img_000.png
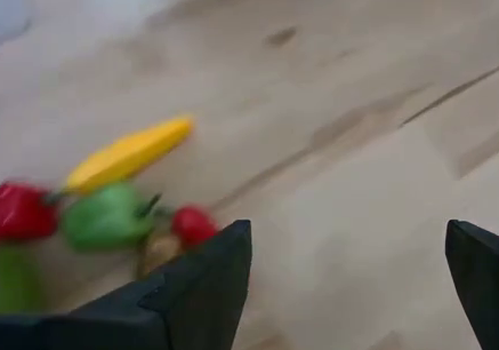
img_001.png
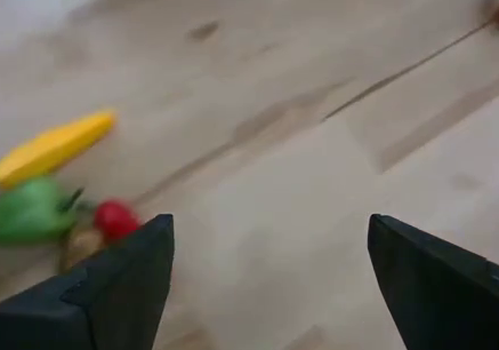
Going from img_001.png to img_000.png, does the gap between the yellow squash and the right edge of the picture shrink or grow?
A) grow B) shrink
B
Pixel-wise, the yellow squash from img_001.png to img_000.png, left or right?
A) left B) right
B
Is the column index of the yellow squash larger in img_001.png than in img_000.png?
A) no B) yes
A
